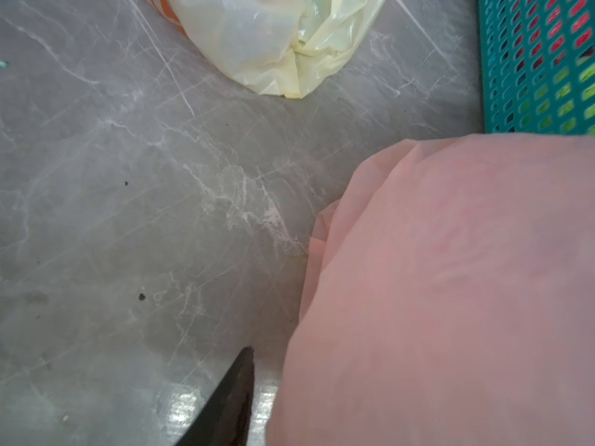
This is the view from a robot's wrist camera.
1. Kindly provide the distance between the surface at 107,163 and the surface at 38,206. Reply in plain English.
It comes to 0.044 m.
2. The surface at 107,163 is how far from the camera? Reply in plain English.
It's 0.168 m away.
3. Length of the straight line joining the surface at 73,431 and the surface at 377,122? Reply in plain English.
About 0.269 m apart.
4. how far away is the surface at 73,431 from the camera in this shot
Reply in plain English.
Estimated at 0.142 m.
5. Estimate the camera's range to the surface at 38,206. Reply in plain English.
Around 0.159 m.
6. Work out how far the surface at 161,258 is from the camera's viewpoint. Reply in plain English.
The surface at 161,258 sits about 0.163 m away.
